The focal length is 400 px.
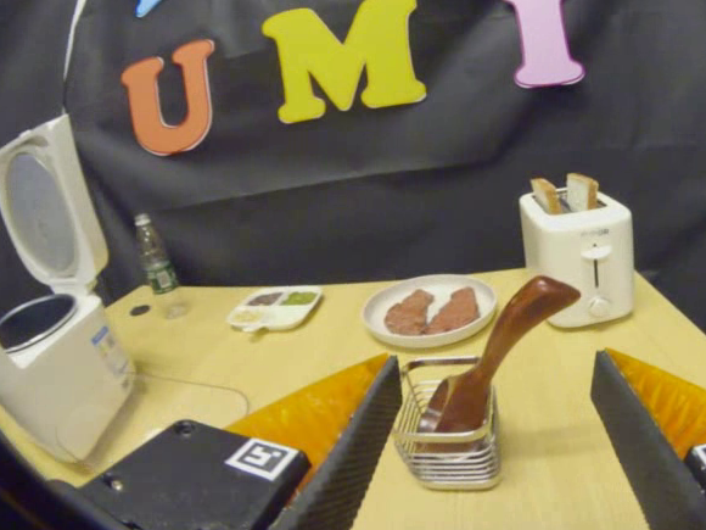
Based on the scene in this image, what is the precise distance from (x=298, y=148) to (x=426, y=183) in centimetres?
30.9

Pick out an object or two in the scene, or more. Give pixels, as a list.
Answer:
- wire chopstick holder [447,438]

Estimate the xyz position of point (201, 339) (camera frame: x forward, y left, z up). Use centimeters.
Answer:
(65.0, 27.9, -15.3)

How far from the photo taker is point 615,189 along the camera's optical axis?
2.287 feet

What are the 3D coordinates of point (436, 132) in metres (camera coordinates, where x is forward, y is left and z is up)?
(0.766, -0.167, 0.317)

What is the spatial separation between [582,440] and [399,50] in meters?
0.838

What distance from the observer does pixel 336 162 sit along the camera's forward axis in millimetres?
851

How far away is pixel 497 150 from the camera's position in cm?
74.6

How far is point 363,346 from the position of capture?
0.545 m

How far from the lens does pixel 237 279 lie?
39.89 inches

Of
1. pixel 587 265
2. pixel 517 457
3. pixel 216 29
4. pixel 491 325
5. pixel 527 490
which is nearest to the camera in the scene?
pixel 527 490

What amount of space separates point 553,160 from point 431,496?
0.754m

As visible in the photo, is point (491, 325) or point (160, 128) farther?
point (160, 128)

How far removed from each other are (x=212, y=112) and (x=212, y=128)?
43mm

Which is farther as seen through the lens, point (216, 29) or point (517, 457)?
point (216, 29)

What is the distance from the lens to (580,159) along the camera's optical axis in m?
0.699

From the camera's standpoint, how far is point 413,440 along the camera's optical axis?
254mm

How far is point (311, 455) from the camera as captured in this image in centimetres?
9.3
